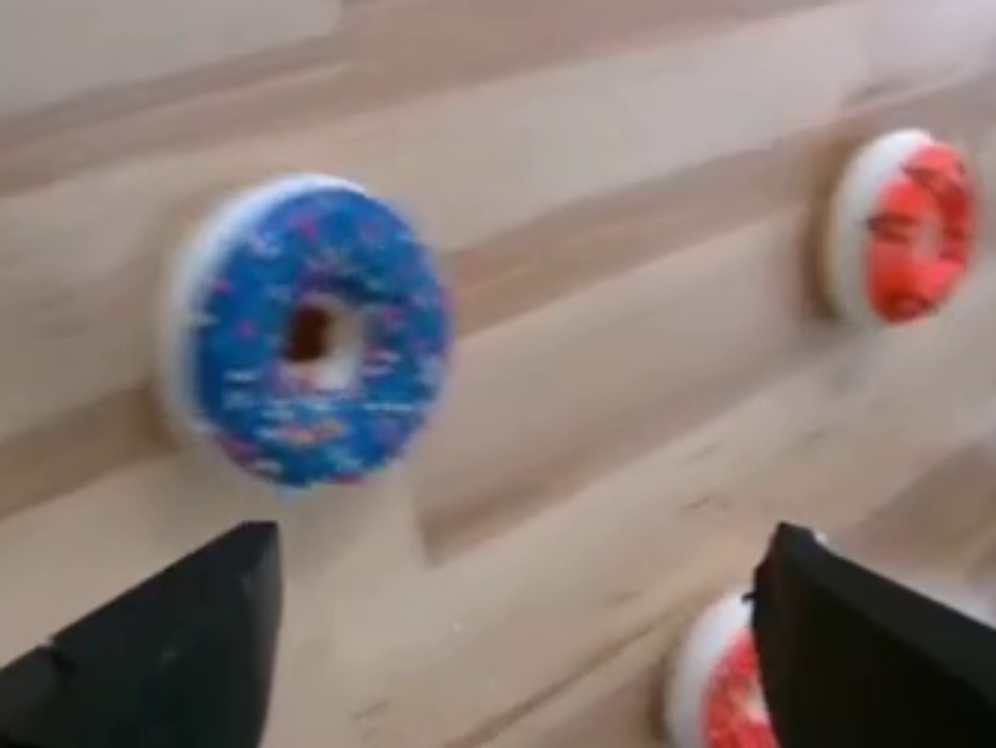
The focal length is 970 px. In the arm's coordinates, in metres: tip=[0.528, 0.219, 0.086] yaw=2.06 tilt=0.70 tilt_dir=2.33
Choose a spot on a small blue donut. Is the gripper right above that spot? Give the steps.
Small blue donut: pixel (306, 246)
Going straight down, the gripper lands at: (310, 493)
Offset right in the image ≈ -0.002 m
Offset up in the image ≈ 0.037 m
Image right, in the arm's axes = (cos(yaw), sin(yaw)) = (cos(2.06), sin(2.06)) = (-0.470, 0.883)
Image up, in the arm's axes = (-sin(yaw), cos(yaw)) = (-0.883, -0.470)
Move = offset right × image right + offset up × image up = -0.002 × (-0.470, 0.883) + 0.037 × (-0.883, -0.470) = (-0.032, -0.019) m
Target = tip + move = (0.528, 0.219) + (-0.032, -0.019) = (0.496, 0.200) m
Distance to move = √((-0.032)² + (-0.019)²) = 0.037 m
Lined up (within 0.02 m)? 0.037 ≥ 0.02, so no
